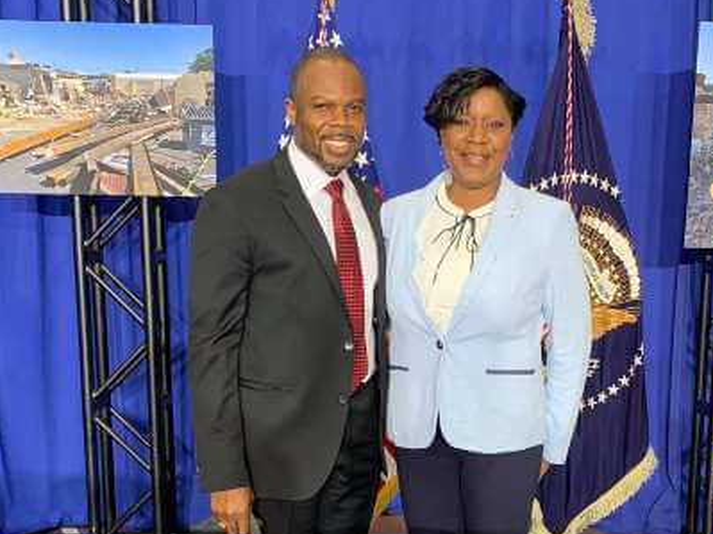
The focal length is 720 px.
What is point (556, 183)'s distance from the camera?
8.04 ft

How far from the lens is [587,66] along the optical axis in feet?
8.21

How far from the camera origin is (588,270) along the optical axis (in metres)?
2.48

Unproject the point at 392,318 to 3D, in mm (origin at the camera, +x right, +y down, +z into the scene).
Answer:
(82, 117, 1615)

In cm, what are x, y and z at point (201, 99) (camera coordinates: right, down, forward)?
(-51, -56, 246)

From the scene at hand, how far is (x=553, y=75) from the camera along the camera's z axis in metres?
2.45

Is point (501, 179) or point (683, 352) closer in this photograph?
point (501, 179)

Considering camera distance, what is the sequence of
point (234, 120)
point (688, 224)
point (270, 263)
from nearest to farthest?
point (270, 263) < point (688, 224) < point (234, 120)

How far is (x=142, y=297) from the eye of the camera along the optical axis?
9.42 feet

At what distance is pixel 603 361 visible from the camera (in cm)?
253

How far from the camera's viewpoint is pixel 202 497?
10.0ft

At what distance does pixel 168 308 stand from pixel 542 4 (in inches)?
72.8

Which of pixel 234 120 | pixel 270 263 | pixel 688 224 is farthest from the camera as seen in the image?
pixel 234 120

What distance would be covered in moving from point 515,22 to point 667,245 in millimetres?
1057

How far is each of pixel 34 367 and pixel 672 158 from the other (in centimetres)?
267

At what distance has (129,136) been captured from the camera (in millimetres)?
2492

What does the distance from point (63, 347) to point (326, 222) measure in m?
1.90

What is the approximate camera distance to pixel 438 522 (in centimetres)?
165

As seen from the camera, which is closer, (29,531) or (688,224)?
(688,224)

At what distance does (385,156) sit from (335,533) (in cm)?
156

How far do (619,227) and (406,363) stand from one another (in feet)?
4.10

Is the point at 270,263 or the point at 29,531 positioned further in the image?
the point at 29,531

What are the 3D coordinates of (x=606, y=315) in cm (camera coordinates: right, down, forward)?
(90, 17, 250)
